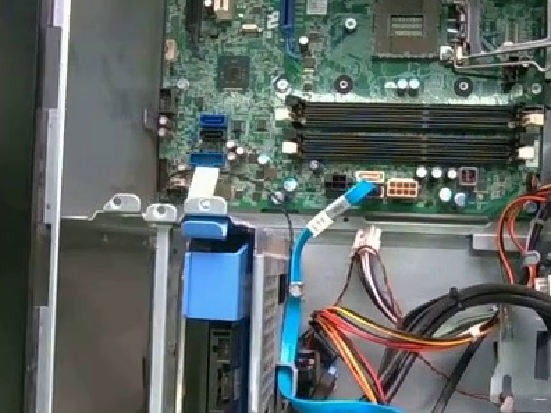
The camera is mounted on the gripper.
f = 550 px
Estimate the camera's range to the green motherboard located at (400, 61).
351 mm
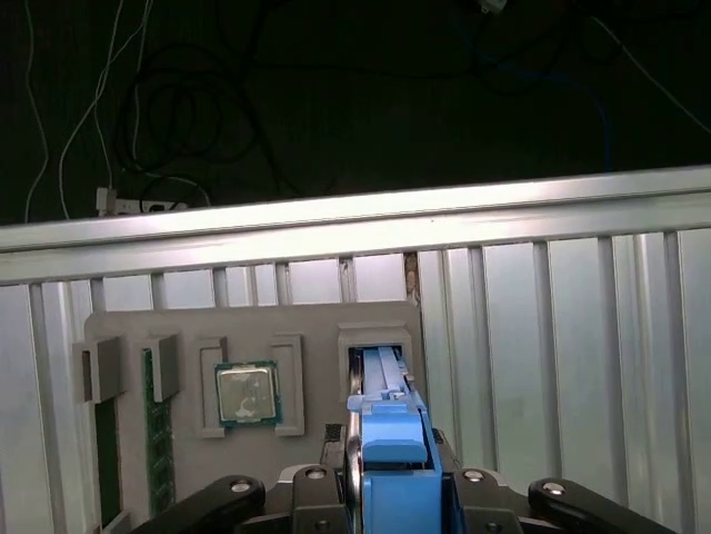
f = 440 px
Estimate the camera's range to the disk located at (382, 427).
122 mm
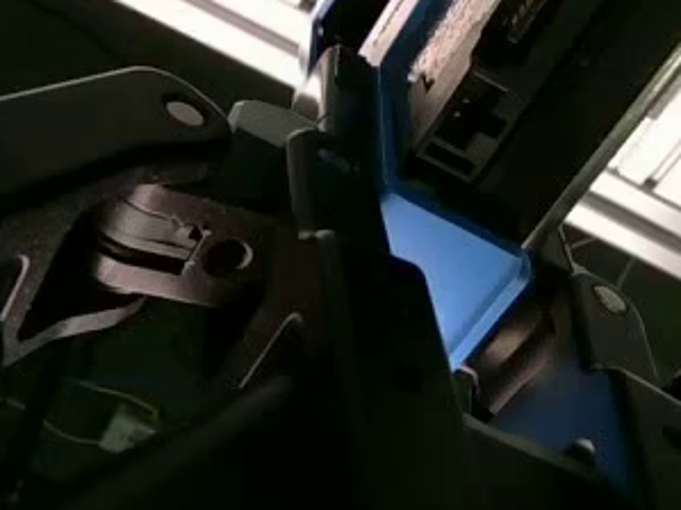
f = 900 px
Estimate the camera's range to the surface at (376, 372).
84 mm
